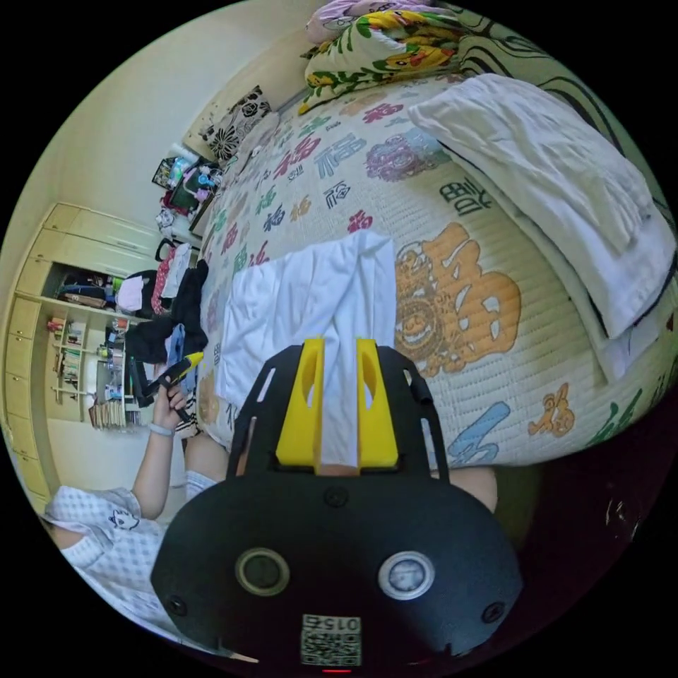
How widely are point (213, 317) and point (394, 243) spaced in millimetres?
520

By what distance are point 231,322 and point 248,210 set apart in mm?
375

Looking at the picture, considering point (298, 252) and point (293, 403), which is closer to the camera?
point (293, 403)

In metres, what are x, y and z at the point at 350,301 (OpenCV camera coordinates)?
(0.015, -0.051, 0.233)

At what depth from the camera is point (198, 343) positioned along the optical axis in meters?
0.512

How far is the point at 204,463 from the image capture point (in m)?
0.391

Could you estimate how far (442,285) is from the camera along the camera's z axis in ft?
0.568

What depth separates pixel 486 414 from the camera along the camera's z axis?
0.444ft

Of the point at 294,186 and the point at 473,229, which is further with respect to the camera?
the point at 294,186

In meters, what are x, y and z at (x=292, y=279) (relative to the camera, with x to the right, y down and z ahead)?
(-0.074, -0.104, 0.300)

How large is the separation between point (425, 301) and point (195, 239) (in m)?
2.064

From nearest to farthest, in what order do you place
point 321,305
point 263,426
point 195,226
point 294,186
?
point 263,426 → point 321,305 → point 294,186 → point 195,226

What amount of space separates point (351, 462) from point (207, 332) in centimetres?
54.2

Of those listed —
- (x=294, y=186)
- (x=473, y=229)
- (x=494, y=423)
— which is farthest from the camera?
(x=294, y=186)

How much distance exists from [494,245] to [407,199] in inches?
4.84

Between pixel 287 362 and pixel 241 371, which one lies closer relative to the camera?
pixel 287 362

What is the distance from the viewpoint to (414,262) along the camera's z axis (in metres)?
0.192

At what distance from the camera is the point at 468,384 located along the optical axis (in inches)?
5.87

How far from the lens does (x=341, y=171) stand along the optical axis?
0.278 metres

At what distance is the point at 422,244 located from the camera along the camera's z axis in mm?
188

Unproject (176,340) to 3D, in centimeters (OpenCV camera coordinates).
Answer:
(-54.2, -1.4, 53.2)

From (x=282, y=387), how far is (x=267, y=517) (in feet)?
0.175

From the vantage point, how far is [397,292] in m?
0.200
